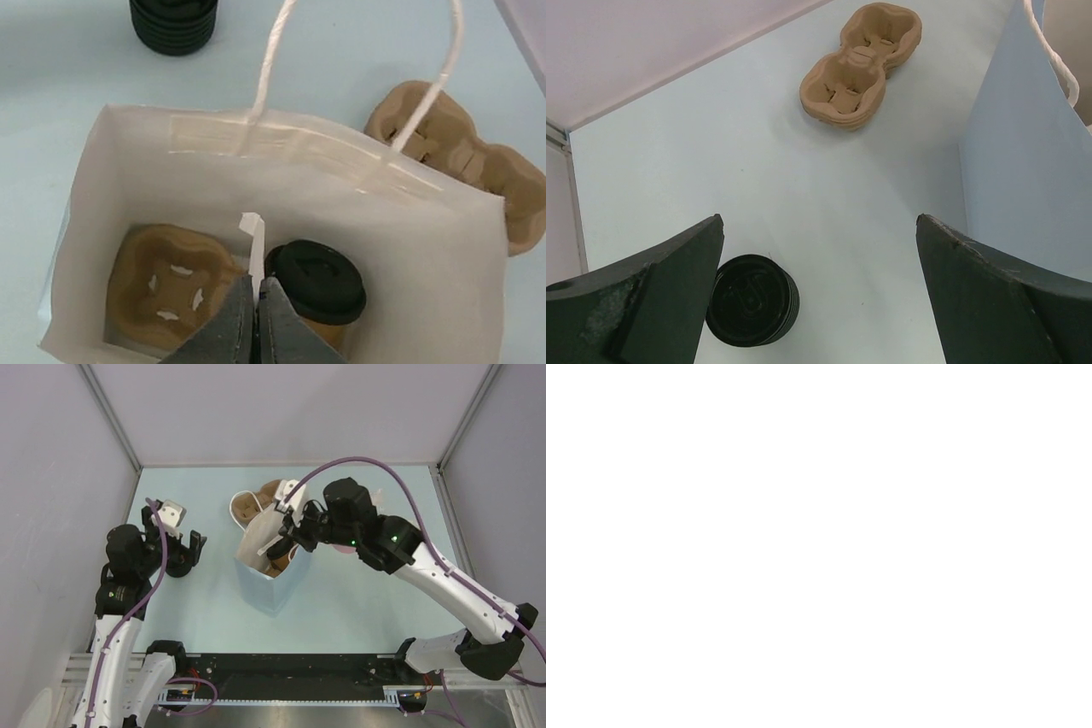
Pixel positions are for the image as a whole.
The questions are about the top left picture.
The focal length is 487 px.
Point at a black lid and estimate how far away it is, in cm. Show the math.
Position in the image: (315, 281)
Edge pixels: (281, 245), (355, 319)
Span in the image = √((355 - 281)² + (319 - 245)²) = 105 px
Actual span ≈ 8.3 cm
Distance from the camera = focal length × actual span / span in the image = 487 × 8.3 / 105 = 38.5 cm
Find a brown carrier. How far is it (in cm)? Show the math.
Position in the image: (168, 283)
Edge pixels: (156, 349), (189, 230)
Span in the image = √((189 - 156)² + (349 - 230)²) = 123 px
Actual span ≈ 10.8 cm
Distance from the camera = focal length × actual span / span in the image = 487 × 10.8 / 123 = 42.8 cm
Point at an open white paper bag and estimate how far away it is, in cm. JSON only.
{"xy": [416, 263], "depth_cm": 32.0}
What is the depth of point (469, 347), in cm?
26.4
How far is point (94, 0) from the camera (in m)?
0.53
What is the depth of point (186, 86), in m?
0.53
